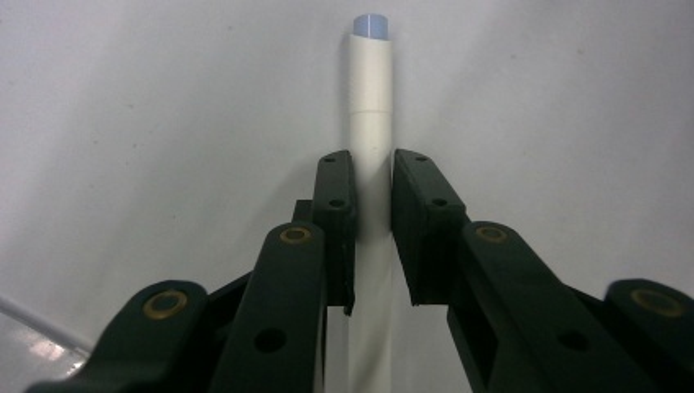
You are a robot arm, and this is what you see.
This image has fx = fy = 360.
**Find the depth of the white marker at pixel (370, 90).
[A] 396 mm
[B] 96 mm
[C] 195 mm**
B

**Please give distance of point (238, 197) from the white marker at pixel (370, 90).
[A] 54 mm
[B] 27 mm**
A

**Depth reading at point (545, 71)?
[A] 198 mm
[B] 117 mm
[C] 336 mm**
B

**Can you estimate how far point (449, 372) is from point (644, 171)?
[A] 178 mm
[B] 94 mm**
B

